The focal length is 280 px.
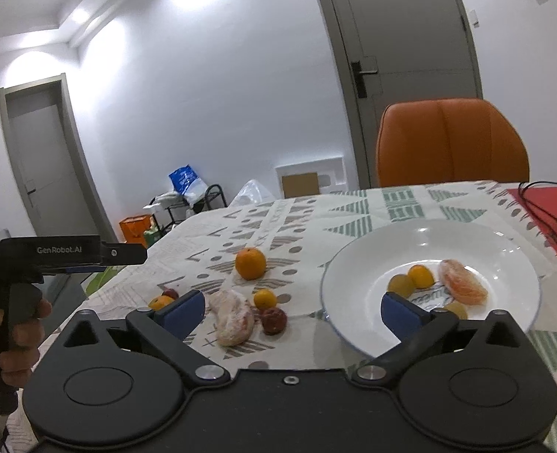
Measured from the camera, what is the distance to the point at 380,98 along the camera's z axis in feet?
4.723

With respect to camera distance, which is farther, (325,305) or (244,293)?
(244,293)

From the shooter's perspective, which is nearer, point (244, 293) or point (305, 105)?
point (244, 293)

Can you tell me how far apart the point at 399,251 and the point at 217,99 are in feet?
5.958

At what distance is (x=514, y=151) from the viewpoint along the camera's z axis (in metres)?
0.532

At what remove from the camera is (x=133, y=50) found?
1715mm

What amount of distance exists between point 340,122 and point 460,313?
62.98 inches

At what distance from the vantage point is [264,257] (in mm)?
353

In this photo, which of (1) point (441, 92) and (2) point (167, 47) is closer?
(1) point (441, 92)

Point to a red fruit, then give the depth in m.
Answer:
(274,320), 0.252 m

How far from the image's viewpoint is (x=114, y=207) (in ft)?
8.207

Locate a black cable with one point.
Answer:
(542,208)

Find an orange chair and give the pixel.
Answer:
(452,141)

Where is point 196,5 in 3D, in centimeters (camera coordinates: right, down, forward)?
(-60.9, -157.6, 143.9)

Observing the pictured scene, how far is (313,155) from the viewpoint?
5.720ft

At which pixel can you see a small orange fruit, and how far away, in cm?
[420,275], 23.6 cm

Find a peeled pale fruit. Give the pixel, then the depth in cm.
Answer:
[234,317], 26.7 cm

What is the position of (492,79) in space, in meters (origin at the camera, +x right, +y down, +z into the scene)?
(1.151, -0.806, 0.993)

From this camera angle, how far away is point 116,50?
174.7cm

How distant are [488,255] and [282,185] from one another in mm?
1655

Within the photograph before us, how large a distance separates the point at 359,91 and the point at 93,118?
244.1cm

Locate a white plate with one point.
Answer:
(513, 249)

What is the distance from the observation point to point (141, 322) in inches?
3.01
